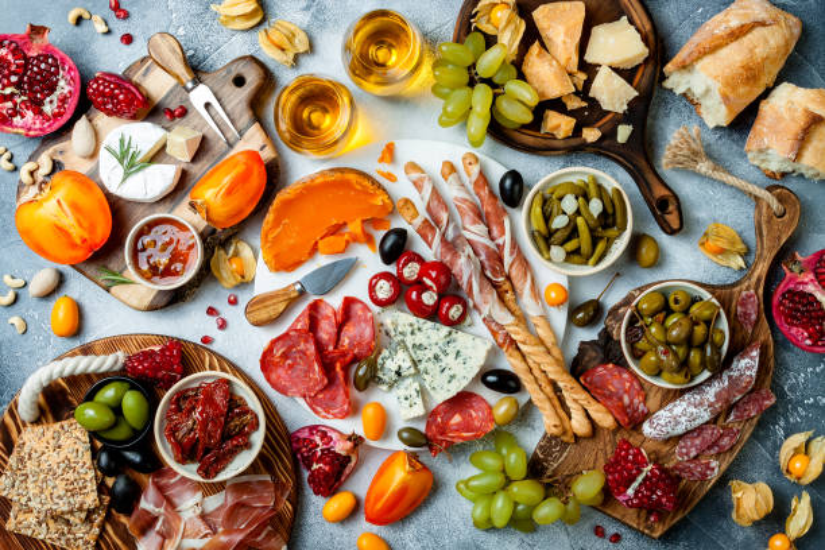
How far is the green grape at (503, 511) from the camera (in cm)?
109.1
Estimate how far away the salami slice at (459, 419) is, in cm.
111.8
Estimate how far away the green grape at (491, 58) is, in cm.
107.9
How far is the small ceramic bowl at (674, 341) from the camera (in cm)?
108.1
